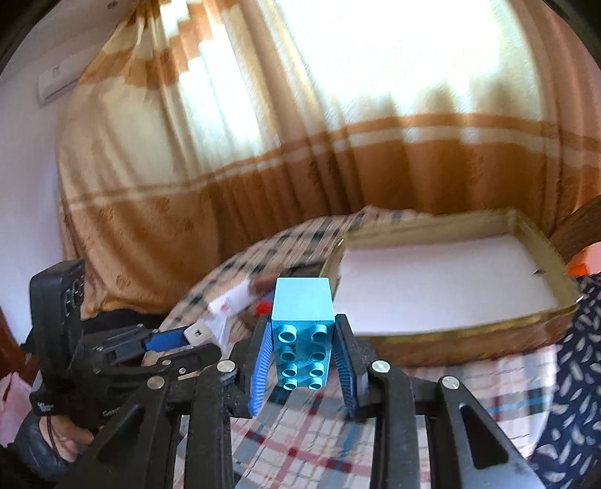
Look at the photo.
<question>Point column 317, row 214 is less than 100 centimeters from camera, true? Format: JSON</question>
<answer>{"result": true}</answer>
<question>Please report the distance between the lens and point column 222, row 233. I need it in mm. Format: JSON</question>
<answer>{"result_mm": 1390}</answer>
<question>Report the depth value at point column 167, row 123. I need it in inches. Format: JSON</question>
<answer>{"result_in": 43.1}</answer>
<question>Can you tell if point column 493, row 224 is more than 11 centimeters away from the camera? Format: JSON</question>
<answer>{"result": true}</answer>
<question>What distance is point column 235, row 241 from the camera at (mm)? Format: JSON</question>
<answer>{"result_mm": 1458}</answer>
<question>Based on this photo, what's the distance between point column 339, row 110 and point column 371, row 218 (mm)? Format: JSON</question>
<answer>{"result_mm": 344}</answer>
